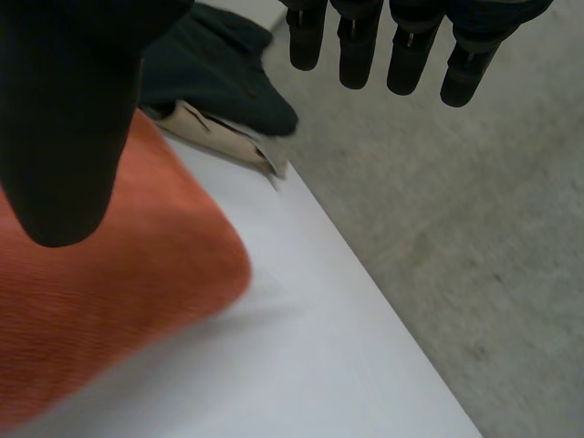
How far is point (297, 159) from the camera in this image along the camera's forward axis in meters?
0.78

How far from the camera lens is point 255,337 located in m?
0.30

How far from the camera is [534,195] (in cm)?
54.6

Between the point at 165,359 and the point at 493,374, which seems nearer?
the point at 165,359

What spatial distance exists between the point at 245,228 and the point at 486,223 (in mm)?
403

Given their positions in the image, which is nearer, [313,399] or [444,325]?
[313,399]

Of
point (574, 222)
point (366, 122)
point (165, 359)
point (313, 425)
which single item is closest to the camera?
point (165, 359)

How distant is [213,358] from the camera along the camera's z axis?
9.88 inches

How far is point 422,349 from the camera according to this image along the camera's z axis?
60.4 centimetres

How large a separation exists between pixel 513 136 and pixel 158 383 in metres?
0.61

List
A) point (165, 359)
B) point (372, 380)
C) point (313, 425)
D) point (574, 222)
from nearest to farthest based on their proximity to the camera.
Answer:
1. point (165, 359)
2. point (313, 425)
3. point (372, 380)
4. point (574, 222)

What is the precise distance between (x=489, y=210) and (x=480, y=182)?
49 millimetres

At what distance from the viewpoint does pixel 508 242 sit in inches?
21.91

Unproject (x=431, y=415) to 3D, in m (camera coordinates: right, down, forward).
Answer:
(0.181, 0.254, 0.453)

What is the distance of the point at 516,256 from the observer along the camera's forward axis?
549 mm

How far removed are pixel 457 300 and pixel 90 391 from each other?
21.84 inches

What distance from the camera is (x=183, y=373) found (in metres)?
0.23

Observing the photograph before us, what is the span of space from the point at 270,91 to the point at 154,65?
24.9 centimetres

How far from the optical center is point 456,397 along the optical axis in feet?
1.87

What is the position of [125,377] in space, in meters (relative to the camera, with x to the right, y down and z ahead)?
(-0.091, 0.090, 0.199)

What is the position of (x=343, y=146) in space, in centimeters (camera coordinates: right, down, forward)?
(11.0, -14.0, 72.3)

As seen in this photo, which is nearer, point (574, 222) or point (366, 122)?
point (574, 222)

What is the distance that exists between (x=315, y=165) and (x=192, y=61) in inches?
14.47
